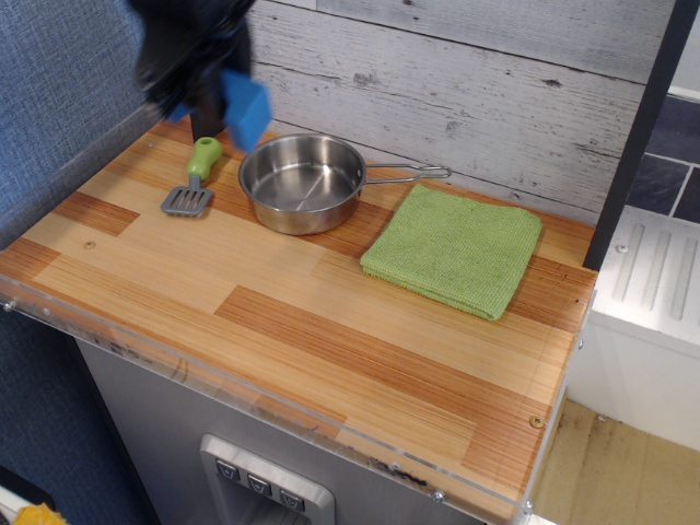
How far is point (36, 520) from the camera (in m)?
0.249
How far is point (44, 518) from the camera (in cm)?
25.0
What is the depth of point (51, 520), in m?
0.249
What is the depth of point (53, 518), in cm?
25.0
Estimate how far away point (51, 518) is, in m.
0.250
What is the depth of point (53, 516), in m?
0.250
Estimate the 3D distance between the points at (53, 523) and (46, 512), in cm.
0.6
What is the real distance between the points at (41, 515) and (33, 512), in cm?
0.4
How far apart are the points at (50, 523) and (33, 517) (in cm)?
0.8
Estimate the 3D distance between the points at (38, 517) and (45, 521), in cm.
0.3
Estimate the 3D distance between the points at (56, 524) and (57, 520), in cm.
0.2
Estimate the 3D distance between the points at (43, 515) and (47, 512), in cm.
0.2
